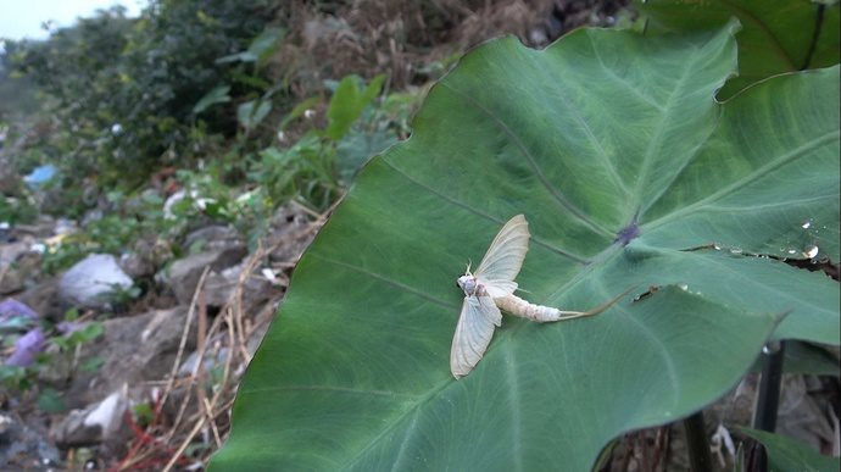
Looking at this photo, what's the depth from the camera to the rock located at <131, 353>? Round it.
roughly 217cm
